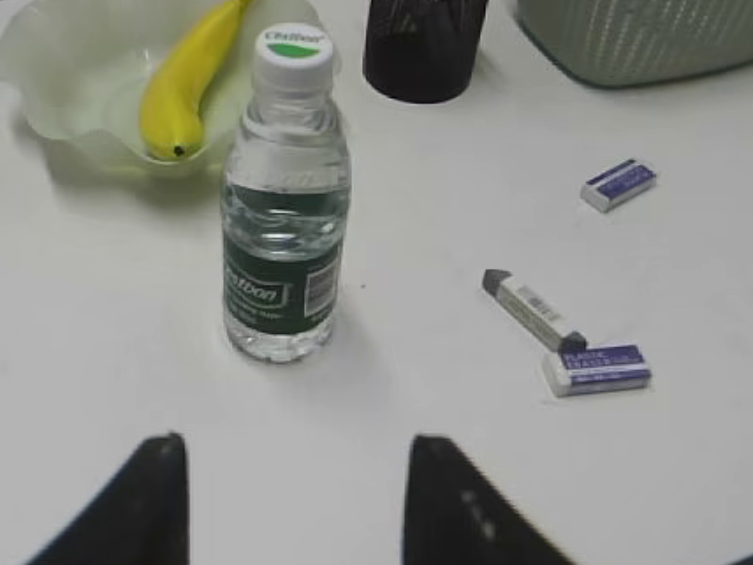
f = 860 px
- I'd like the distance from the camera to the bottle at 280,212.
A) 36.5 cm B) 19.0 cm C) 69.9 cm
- A
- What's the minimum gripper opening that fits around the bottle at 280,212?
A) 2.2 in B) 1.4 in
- A
